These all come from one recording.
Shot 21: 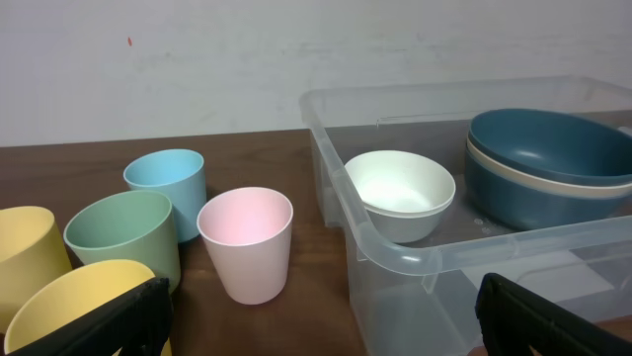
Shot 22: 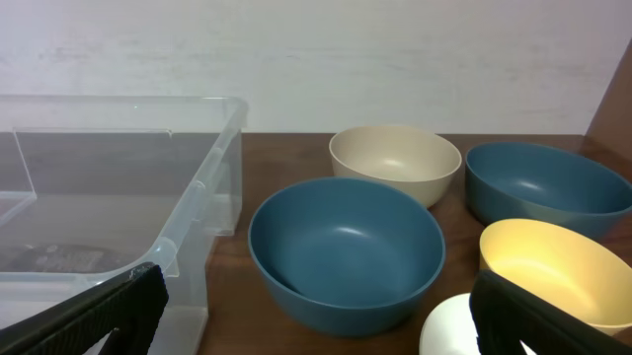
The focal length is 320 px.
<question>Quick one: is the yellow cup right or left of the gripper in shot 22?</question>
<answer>right</answer>
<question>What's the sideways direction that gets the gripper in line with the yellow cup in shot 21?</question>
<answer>left</answer>
